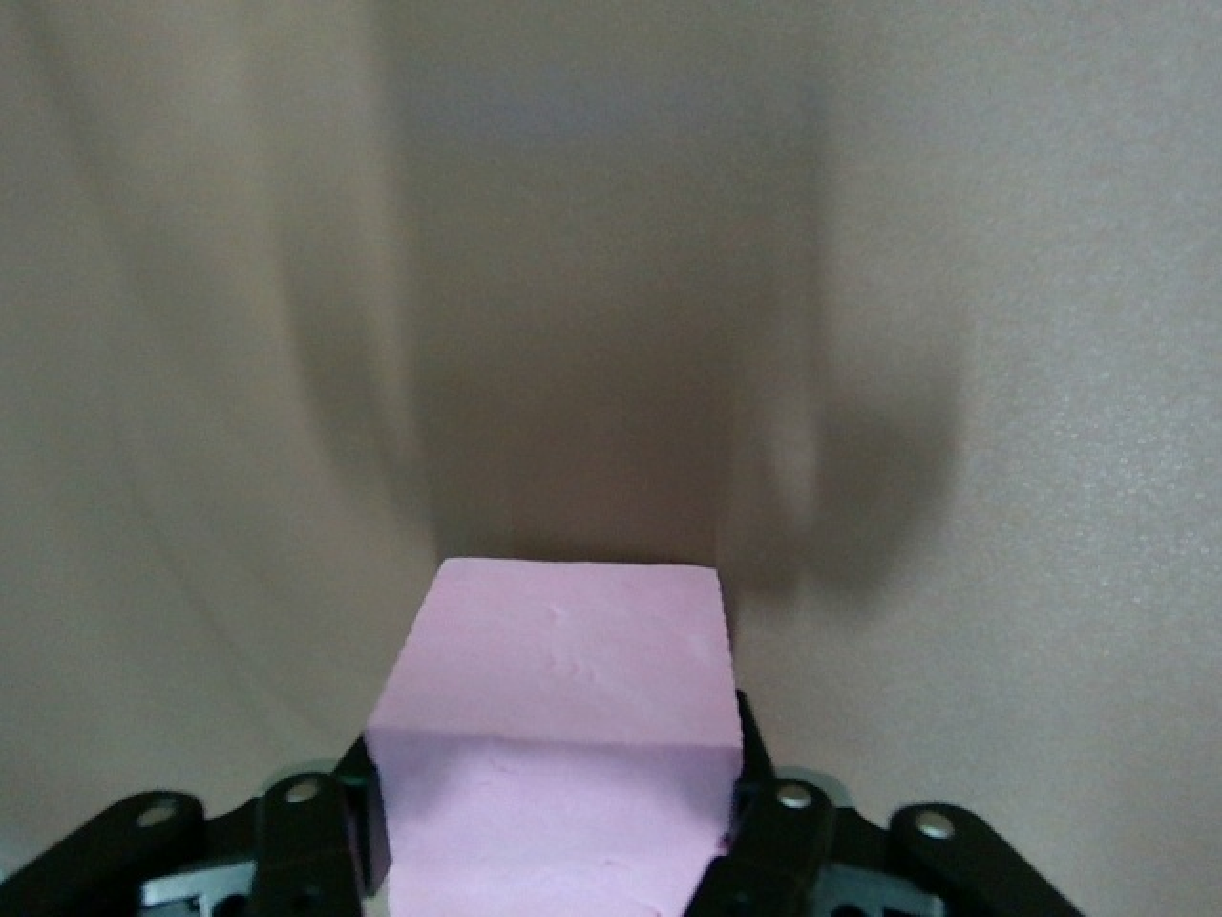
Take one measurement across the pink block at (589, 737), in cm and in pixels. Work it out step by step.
Actual span ≈ 6.2 cm
Edge pixels: (369, 737), (739, 737)
Apparent span = 739 − 369 = 370 px
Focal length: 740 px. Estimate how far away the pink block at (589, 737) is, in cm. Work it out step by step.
Distance from the camera = focal length × actual span ÷ apparent span = 740 × 6.2 ÷ 370 = 12.4 cm
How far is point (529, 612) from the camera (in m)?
0.157
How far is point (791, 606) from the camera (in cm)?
16.2
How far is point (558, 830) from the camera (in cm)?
12.8
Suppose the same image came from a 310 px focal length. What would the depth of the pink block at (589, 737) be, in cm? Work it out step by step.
Distance from the camera = focal length × actual span ÷ apparent span = 310 × 6.2 ÷ 370 = 5.2 cm
